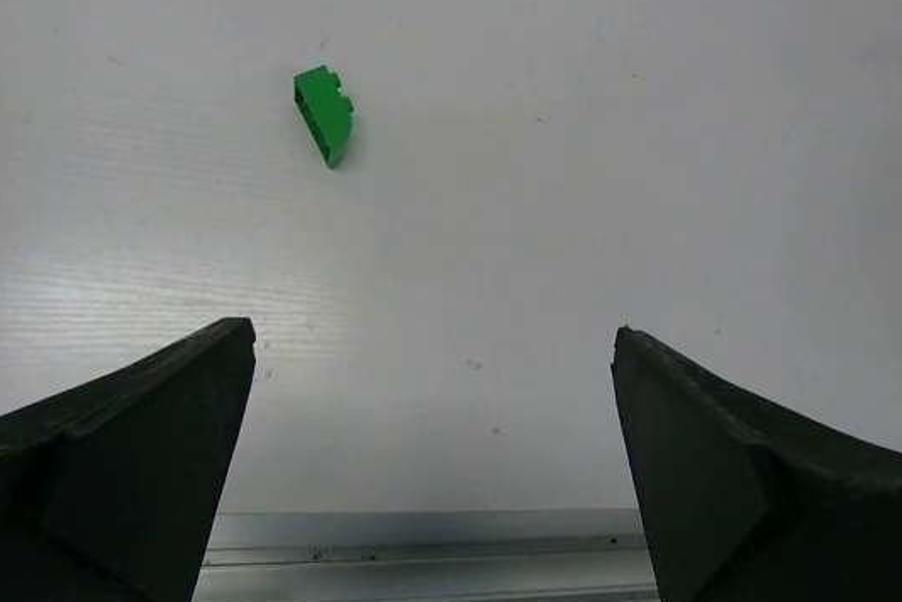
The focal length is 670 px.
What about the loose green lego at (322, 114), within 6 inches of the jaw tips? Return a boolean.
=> false
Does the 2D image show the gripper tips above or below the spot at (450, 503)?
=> above
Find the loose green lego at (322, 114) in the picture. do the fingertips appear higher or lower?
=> lower
